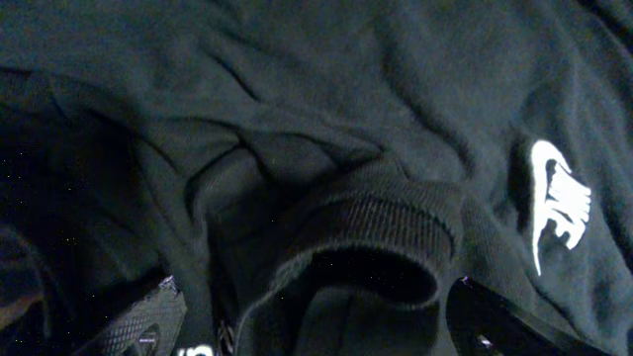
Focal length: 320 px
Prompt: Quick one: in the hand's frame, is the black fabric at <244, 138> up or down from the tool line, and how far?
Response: 36 mm up relative to the gripper axis.

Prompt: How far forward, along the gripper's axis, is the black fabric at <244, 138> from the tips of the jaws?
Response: That'd be 39 mm.

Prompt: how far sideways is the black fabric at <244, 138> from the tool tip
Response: It comes to 25 mm left.

